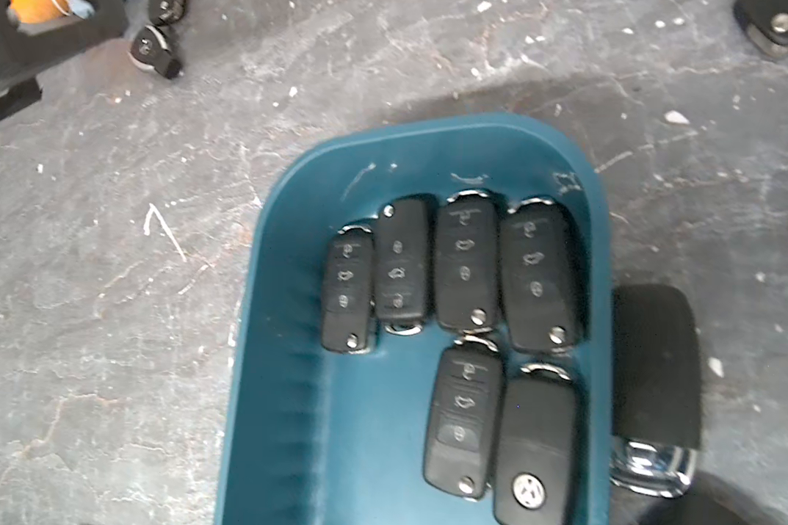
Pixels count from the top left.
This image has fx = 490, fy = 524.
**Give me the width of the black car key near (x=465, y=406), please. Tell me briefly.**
Roughly 3.1 centimeters.

